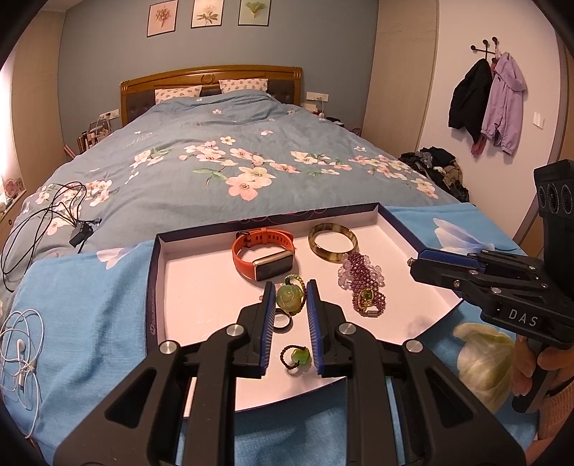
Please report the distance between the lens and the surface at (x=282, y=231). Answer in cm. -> 25
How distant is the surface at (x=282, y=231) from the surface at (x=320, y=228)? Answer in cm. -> 6
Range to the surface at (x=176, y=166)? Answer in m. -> 0.49
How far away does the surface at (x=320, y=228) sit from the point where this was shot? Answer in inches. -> 11
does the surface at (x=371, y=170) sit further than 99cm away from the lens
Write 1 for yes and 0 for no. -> 0
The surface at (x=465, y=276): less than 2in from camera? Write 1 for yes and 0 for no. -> 0
